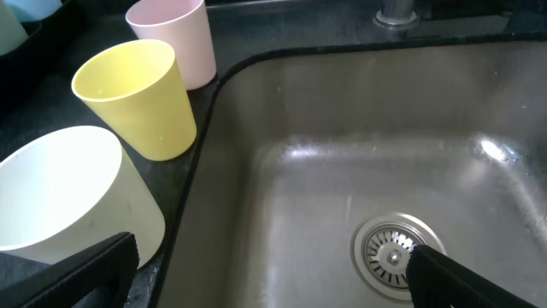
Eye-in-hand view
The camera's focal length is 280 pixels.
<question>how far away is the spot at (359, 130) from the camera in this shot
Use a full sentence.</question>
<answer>In this image, the depth of the spot at (359, 130) is roughly 45.0 cm.</answer>
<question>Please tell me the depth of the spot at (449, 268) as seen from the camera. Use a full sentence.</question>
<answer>The picture puts the spot at (449, 268) at a depth of 7.7 cm.</answer>
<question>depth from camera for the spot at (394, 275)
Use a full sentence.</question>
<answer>From where the picture was taken, the spot at (394, 275) is about 35.6 cm away.</answer>
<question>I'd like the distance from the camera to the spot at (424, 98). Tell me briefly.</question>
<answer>The depth of the spot at (424, 98) is 40.0 cm.</answer>
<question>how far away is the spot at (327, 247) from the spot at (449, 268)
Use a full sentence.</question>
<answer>The spot at (449, 268) and the spot at (327, 247) sit about 32.3 cm from each other.</answer>
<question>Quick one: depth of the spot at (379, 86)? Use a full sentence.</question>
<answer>The spot at (379, 86) lies at roughly 38.8 cm from the camera.</answer>
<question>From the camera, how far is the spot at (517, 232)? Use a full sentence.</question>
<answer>In camera coordinates, the spot at (517, 232) has a depth of 35.6 cm.</answer>
